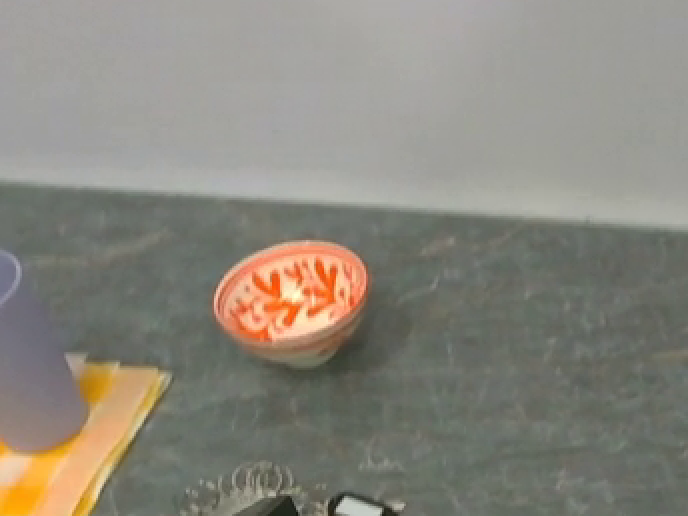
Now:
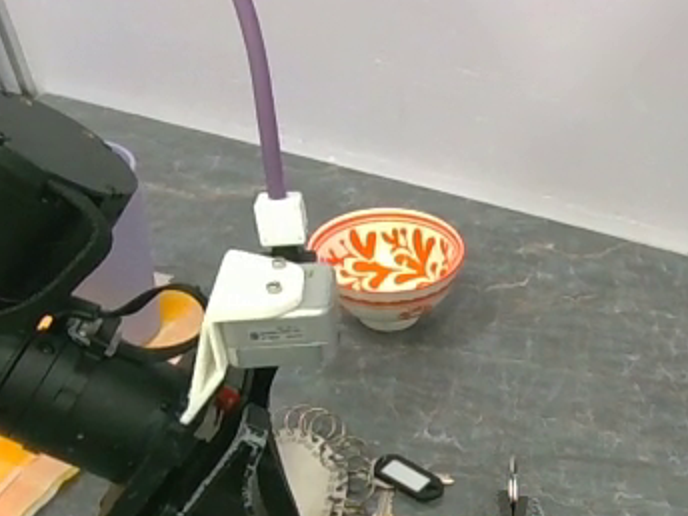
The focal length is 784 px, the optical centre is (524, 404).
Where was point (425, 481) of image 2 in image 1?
[378, 511]
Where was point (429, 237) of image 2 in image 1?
[330, 264]
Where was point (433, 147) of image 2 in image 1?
[315, 161]
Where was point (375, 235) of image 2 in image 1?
[277, 273]
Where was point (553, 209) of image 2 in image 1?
[446, 200]
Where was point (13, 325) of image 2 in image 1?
moved
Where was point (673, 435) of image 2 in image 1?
[600, 412]
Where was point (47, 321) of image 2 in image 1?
moved
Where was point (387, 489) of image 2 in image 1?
out of view
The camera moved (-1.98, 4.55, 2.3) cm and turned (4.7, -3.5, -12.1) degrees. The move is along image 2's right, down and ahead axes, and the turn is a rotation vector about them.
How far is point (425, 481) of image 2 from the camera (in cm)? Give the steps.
Same point in image 1: (378, 511)
Lens distortion: small
Corrected for the turn = (378, 511) rotated by (-4.7, 3.5, 12.1) degrees = (399, 547)
Disparity in y = 547 - 481 = 66 px
Pixels from centre = 547 - 404 = 143 px
Depth = (focal length · move down - pixels from centre · move ahead) / disparity = (784 · 4.55 - 143 · 2.3) / 66 = (3567.2 - 328.9) / 66 = 3238.3 / 66 = 49.1 cm
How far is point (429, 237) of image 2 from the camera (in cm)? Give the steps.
Same point in image 1: (330, 264)
Lens distortion: small
Corrected for the turn = (330, 264) rotated by (-4.7, 3.5, 12.1) degrees = (408, 299)
Disparity in y = 299 - 237 = 62 px
Pixels from centre = 299 - 404 = -105 px
Depth = (focal length · move down - pixels from centre · move ahead) / disparity = (784 · 4.55 - (-105) · 2.3) / 62 = (3567.2 - (-241.5)) / 62 = 3808.7 / 62 = 61.4 cm
